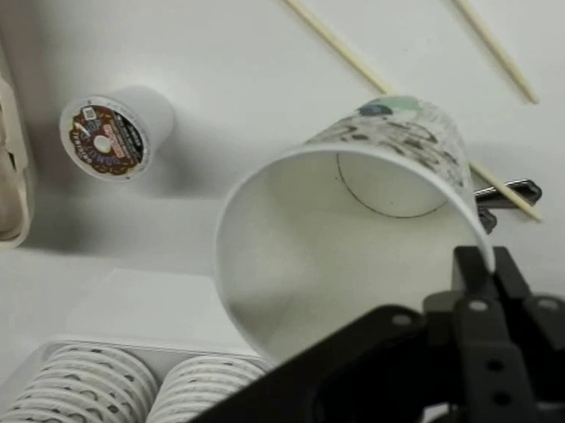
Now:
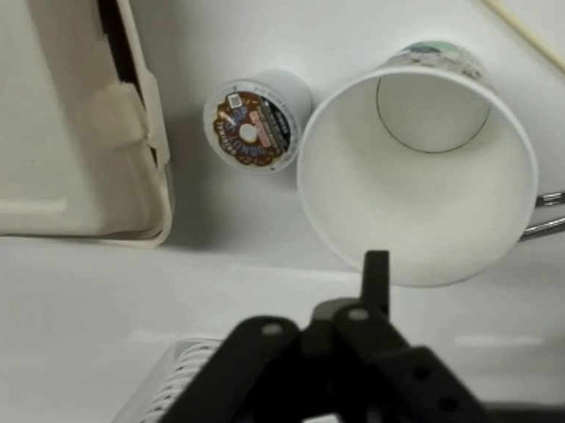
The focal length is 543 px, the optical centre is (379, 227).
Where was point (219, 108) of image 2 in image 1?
[74, 119]
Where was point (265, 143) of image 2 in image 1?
[119, 154]
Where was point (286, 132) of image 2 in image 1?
[139, 145]
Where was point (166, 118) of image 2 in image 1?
[28, 125]
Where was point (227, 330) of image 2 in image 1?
[98, 331]
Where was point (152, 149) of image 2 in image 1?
[10, 154]
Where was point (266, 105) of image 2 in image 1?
[119, 119]
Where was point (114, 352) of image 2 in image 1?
out of view
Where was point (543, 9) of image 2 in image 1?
[376, 50]
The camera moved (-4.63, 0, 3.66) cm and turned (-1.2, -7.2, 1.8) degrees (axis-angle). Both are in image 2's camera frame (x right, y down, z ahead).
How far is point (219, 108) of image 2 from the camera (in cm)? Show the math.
In image 1: (74, 119)
Lens distortion: small
Without the rotation = (74, 119) rotated by (1.2, 7.2, -1.8) degrees = (154, 122)
Disparity in x = 154 − 219 = -65 px
Pixels from centre = 154 − 379 = -225 px
Depth = (focal length × move right − pixels from centre × move ahead) / disparity = (543 × (-4.63) − (-225) × 3.66) / (-65) = (-2514.09 − (-823.5)) / (-65) = -1690.59 / (-65) = 26.0 cm
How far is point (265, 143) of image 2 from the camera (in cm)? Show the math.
In image 1: (119, 154)
Lens distortion: small
Without the rotation = (119, 154) rotated by (1.2, 7.2, -1.8) degrees = (196, 153)
Disparity in x = 196 − 265 = -69 px
Pixels from centre = 196 − 379 = -183 px
Depth = (focal length × move right − pixels from centre × move ahead) / disparity = (543 × (-4.63) − (-183) × 3.66) / (-69) = (-2514.09 − (-669.78)) / (-69) = -1844.31 / (-69) = 26.7 cm
